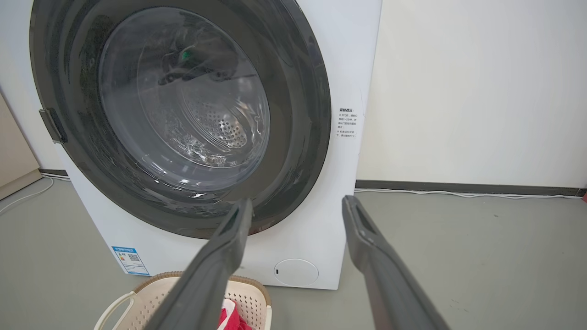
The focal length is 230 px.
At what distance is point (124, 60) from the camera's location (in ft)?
1.155

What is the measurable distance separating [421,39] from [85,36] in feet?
2.485

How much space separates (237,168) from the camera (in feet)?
1.394

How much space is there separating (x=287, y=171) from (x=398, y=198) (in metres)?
0.692

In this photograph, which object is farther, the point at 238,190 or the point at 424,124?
the point at 424,124

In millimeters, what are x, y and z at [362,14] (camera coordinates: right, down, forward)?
(93, -205, 298)

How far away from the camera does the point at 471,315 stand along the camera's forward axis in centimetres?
50.6

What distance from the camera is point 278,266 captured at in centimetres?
53.3

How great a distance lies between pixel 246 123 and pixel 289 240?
26.6cm

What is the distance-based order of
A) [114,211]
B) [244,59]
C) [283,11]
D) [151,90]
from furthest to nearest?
1. [114,211]
2. [151,90]
3. [244,59]
4. [283,11]

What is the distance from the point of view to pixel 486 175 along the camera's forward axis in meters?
0.830

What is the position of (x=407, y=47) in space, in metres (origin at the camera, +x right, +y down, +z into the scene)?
(0.330, -0.339, 0.631)

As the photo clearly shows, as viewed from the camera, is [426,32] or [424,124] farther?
[424,124]

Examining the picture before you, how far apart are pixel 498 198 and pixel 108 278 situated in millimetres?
1402

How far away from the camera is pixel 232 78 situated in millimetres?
358

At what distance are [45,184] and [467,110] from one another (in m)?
1.912

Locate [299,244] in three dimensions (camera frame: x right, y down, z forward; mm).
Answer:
(13, 177, 492)

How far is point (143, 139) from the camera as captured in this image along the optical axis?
0.427 metres

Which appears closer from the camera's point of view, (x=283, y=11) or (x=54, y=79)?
(x=283, y=11)

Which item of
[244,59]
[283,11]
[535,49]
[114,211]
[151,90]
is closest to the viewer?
[283,11]

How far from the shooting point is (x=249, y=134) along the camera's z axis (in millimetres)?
411

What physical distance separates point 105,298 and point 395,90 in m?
1.029

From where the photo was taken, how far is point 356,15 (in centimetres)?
29.8
